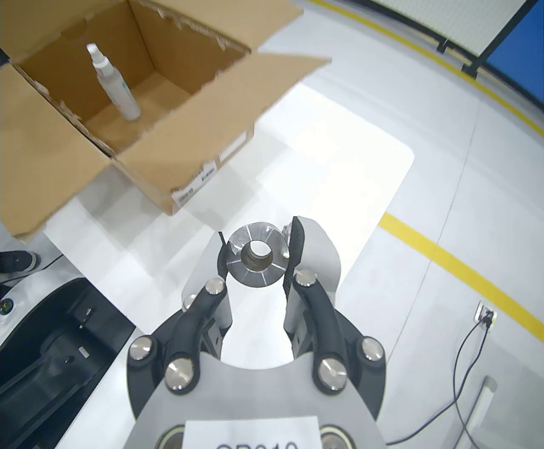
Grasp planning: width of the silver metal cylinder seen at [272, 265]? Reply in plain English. The width of the silver metal cylinder seen at [272, 265] is 3.4 centimeters.
